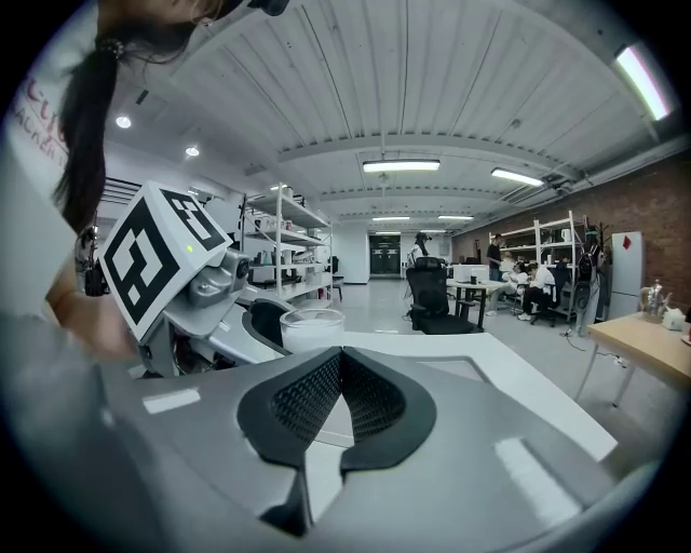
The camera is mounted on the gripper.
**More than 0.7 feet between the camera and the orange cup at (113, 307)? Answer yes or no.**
I don't see any orange cup in this image.

**Looking at this photo, is pixel (402, 279) or pixel (452, 153) farther from where the picture was taken?**
Pixel (402, 279)

